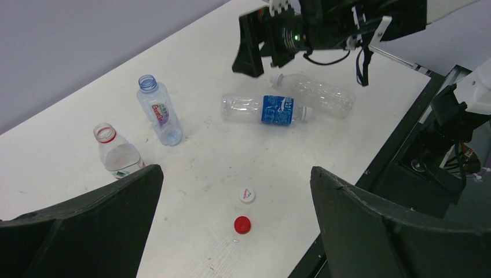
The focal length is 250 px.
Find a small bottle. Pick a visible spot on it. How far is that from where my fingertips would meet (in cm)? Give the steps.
Where the fingertips would meet: at (235, 170), depth ≈ 14.9 cm
Small bottle: at (331, 99), depth ≈ 61.7 cm
Ahead = object depth − fingertip depth = 61.7 − 14.9 = 46.8 cm
Right of the fingertips ≈ 22.1 cm
Down from the fingertips ≈ -12.1 cm
Straight-line distance = √(ahead² + right² + down²) = √(46.8² + 22.1² + (-12.1)²) = 53.2 cm
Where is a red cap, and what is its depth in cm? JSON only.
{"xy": [242, 222], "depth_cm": 47.7}
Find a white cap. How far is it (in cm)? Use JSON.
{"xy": [246, 194], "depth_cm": 50.5}
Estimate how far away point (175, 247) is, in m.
0.462
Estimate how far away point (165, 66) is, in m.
0.727
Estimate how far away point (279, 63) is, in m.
0.428
